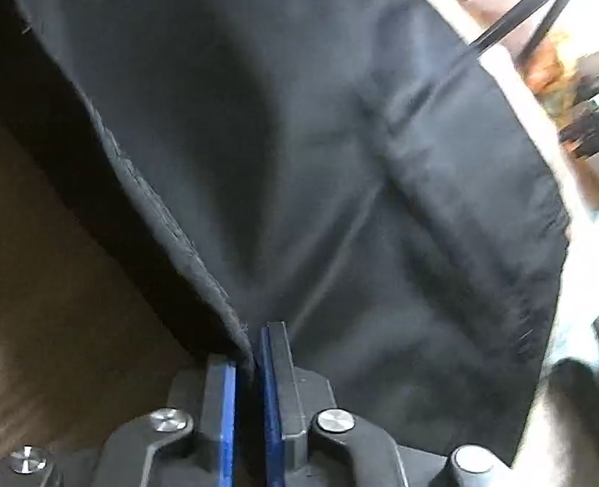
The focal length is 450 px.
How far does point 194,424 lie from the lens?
3.06 inches

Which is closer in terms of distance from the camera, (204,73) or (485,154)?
(204,73)

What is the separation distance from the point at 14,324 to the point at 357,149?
181mm

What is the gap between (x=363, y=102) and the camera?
248mm

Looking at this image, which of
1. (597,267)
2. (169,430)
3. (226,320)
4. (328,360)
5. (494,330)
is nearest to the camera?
(169,430)

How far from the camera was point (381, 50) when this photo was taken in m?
0.28

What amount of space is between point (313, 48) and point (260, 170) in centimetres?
10.1

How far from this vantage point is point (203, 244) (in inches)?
6.74

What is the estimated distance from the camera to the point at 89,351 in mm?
141

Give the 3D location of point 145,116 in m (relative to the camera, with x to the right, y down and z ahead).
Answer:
(-0.066, -0.055, 0.179)

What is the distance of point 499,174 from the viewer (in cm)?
31.3

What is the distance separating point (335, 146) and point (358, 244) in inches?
2.02

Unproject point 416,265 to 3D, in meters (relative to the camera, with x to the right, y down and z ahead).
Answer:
(0.061, 0.012, 0.228)

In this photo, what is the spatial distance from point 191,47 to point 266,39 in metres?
0.04

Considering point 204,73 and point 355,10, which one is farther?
point 355,10

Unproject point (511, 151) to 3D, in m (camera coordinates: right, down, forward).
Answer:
(0.181, -0.073, 0.339)

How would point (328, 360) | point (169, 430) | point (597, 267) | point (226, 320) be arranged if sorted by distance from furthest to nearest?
point (597, 267)
point (328, 360)
point (226, 320)
point (169, 430)

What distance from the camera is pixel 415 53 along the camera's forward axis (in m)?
0.31

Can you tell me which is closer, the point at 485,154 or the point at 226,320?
the point at 226,320

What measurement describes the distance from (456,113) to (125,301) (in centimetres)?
26.7

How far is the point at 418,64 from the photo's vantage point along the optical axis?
30.5 cm

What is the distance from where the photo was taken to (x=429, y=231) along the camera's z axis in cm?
24.2

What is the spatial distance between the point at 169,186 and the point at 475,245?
0.19m
